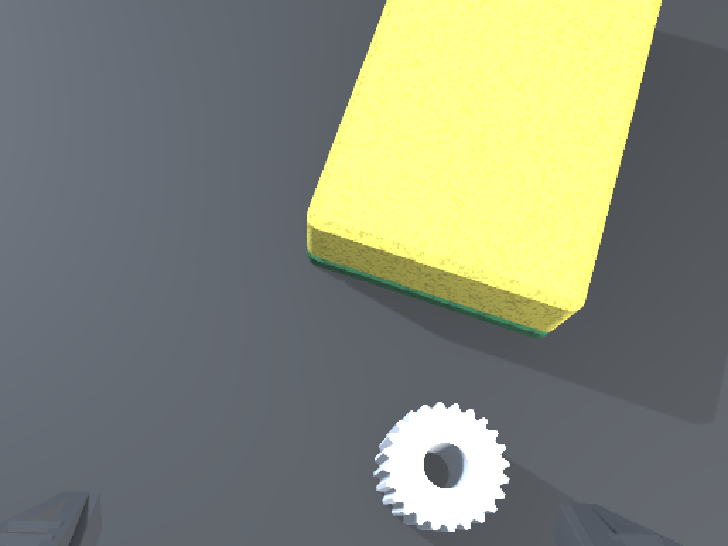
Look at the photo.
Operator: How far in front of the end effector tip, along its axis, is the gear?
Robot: 0.029 m.
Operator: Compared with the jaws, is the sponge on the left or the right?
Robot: Right.
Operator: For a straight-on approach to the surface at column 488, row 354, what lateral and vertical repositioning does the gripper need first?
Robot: Right by 0.041 m, up by 0.003 m.
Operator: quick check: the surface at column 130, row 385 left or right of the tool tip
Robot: Left.
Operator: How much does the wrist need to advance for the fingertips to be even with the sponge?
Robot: 0.062 m.
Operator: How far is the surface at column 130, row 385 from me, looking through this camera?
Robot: 0.187 m.
